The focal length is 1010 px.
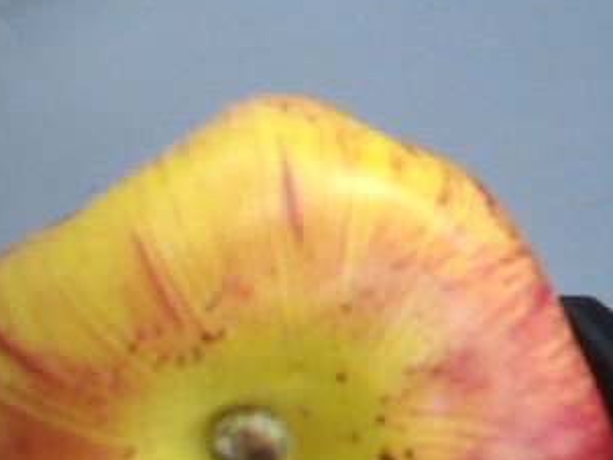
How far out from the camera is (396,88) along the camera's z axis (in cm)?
134.3

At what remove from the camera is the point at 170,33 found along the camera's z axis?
4.527 ft

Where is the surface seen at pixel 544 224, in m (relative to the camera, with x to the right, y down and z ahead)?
(0.291, -0.007, 1.252)

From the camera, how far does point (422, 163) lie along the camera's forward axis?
0.102 meters

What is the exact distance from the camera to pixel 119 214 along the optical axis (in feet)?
0.316

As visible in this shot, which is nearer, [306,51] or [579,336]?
[579,336]

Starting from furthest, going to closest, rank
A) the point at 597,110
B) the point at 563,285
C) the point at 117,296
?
the point at 597,110 → the point at 563,285 → the point at 117,296

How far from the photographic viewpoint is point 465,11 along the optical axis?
55.50 inches

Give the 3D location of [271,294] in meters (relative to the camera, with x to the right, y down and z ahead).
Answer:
(-0.003, 0.006, 0.095)

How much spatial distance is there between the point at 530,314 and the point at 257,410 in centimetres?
2.8

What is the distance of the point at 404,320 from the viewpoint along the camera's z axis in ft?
0.314

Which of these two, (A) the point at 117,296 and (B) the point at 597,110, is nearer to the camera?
(A) the point at 117,296

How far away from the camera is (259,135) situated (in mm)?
99

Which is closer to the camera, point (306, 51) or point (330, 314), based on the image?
point (330, 314)

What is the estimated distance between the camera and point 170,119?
131.4cm

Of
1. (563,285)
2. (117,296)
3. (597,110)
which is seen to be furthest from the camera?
(597,110)

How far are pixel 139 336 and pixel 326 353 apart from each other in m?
0.017

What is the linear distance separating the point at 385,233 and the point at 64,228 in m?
0.032

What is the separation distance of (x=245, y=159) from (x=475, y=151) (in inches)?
48.35

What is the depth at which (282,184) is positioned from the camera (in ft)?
0.315

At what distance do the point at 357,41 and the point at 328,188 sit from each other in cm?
131.2

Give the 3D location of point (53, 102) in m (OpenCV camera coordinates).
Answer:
(-0.338, -0.169, 1.322)

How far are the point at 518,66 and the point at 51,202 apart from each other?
64.6cm
